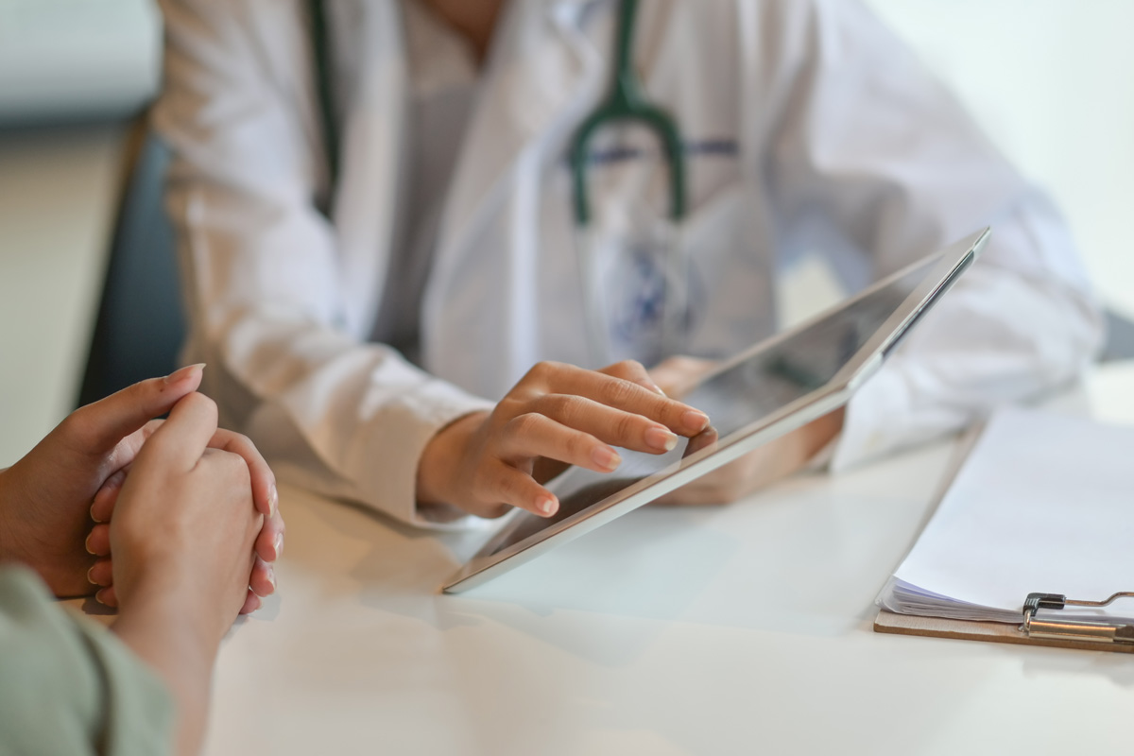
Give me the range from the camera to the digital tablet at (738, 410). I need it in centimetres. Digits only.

54

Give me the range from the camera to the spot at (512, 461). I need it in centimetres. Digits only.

57

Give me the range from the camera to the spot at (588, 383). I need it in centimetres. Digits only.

57

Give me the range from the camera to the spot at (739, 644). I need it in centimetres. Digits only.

52

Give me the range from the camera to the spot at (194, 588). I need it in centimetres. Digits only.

48

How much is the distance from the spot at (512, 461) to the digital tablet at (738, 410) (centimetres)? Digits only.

9

